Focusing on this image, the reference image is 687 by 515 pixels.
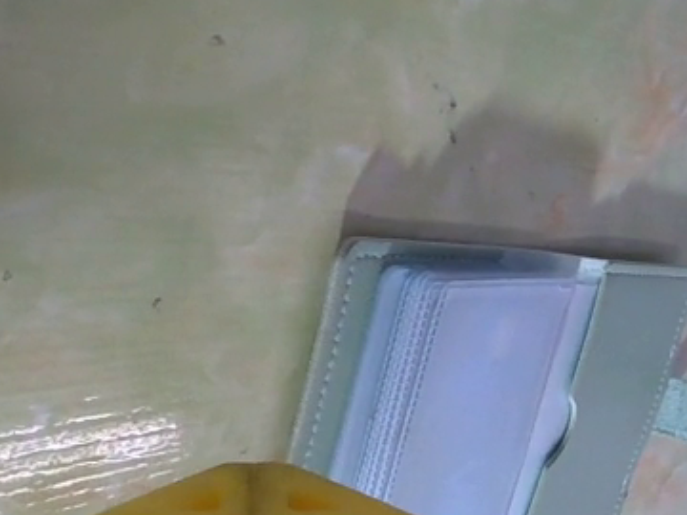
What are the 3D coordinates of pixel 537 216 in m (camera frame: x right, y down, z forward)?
(0.050, -0.011, 0.205)

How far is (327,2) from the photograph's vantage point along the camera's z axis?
0.456 ft

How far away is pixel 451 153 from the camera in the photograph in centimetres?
17.5

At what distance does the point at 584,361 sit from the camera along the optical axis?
0.745 feet

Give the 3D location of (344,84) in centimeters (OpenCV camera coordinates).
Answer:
(0.0, -3.4, 14.8)

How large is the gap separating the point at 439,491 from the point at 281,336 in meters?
0.06

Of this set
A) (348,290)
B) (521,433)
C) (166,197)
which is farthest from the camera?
(521,433)

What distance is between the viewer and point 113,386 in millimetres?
133

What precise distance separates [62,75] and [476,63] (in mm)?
96

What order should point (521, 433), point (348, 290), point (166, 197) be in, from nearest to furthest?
point (166, 197)
point (348, 290)
point (521, 433)

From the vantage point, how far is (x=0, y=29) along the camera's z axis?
10.2 centimetres

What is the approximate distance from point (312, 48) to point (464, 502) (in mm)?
124

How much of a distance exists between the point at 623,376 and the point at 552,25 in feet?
0.38

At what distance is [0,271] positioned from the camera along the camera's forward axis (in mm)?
113

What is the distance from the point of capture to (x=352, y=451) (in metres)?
0.17

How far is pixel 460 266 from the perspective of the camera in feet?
0.58

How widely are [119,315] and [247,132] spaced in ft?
0.13

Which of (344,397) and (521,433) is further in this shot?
(521,433)

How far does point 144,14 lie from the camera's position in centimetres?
11.6

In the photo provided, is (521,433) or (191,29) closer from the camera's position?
(191,29)

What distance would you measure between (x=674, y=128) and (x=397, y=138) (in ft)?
0.39

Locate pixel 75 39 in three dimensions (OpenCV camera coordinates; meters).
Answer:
(-0.041, -0.034, 0.110)

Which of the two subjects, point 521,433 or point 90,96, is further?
point 521,433
